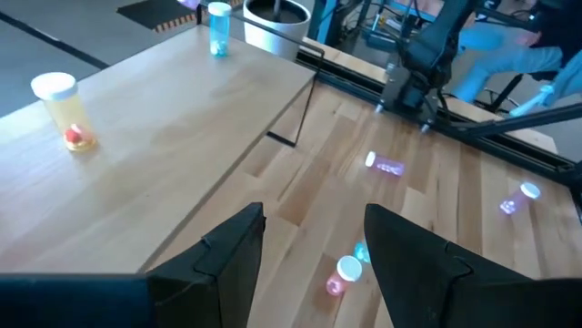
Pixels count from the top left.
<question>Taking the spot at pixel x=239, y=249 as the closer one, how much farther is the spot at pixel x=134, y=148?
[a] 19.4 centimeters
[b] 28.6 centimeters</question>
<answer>[a] 19.4 centimeters</answer>
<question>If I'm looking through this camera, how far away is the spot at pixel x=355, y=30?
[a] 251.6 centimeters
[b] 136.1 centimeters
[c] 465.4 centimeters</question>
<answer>[a] 251.6 centimeters</answer>
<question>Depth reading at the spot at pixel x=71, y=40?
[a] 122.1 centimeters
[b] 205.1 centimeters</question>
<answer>[b] 205.1 centimeters</answer>
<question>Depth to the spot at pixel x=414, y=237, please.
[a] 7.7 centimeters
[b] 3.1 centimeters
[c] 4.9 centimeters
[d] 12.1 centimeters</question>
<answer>[a] 7.7 centimeters</answer>
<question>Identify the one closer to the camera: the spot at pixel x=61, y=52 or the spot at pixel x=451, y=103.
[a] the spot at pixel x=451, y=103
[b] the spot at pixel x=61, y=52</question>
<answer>[a] the spot at pixel x=451, y=103</answer>
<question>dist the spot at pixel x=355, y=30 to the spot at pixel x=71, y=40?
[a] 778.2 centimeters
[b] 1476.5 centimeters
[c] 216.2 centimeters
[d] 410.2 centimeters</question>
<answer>[c] 216.2 centimeters</answer>
